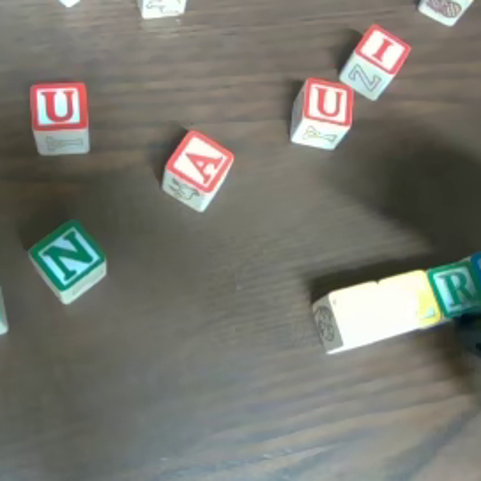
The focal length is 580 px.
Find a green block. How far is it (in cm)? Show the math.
Location: (68, 255)
Edges: (44, 280), (94, 243)
Size in pixels = sqrt((94 - 44)^2 + (280 - 243)^2) = 62 px
True size: about 3.0 cm
Distance from the camera = focal length * true size / size in pixels = 580 * 3.0 / 62 = 28.1 cm
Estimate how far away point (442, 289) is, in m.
0.314
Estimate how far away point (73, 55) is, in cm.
36.4
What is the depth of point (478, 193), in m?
0.378
